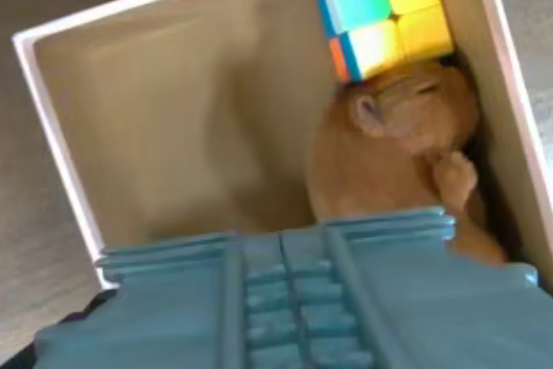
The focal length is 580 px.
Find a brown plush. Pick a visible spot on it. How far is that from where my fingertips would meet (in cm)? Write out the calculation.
Where the fingertips would meet: at (293, 343), depth ≈ 9.5 cm
Brown plush: at (387, 165), depth ≈ 26.4 cm
Ahead = object depth − fingertip depth = 26.4 − 9.5 = 16.9 cm
Right of the fingertips ≈ 4.1 cm
Down from the fingertips ≈ -2.2 cm
Straight-line distance = √(ahead² + right² + down²) = √(16.9² + 4.1² + (-2.2)²) = 17.5 cm
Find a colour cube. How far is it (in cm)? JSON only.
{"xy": [381, 7], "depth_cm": 27.7}
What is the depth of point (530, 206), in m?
0.257
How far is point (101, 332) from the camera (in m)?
0.075
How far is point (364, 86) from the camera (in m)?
0.278
